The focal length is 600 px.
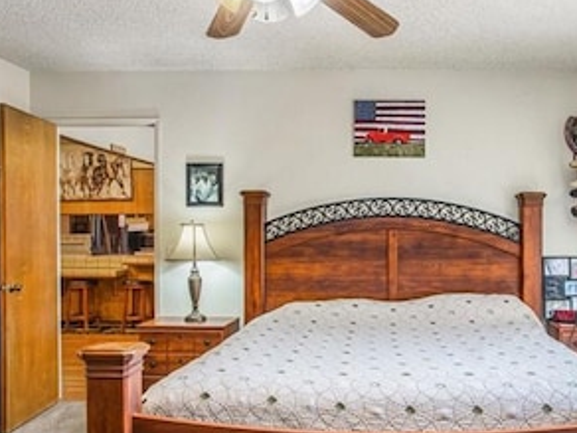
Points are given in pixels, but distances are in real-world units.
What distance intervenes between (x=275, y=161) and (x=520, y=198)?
175 centimetres

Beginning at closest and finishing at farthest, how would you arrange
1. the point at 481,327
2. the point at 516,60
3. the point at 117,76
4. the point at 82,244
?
1. the point at 481,327
2. the point at 516,60
3. the point at 117,76
4. the point at 82,244

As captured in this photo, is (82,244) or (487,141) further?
(82,244)

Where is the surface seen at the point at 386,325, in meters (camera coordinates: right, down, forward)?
(0.58, 0.64, 3.41)

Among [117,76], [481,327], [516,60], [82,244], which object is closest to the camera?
[481,327]

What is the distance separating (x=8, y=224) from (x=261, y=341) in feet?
6.79

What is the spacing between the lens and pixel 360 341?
2985 mm

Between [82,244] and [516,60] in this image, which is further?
[82,244]

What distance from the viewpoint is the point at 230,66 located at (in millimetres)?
4357

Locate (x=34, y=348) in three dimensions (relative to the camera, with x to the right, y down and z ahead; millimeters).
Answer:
(-1745, 937, 4350)

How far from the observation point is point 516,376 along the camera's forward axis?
2.13m

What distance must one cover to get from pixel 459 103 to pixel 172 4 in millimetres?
2052

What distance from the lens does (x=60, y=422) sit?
4214 millimetres

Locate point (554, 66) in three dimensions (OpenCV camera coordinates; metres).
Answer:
(1.86, -1.04, 4.03)

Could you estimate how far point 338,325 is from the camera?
347 cm

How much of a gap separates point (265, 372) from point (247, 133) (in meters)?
2.42

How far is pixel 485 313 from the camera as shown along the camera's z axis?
353 cm

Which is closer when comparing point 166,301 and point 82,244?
point 166,301

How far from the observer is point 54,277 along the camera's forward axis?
15.3 ft

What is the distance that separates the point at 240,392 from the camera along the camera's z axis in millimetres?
2155

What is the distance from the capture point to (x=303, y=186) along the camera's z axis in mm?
4325

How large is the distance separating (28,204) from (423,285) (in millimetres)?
2764

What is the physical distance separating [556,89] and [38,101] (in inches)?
149
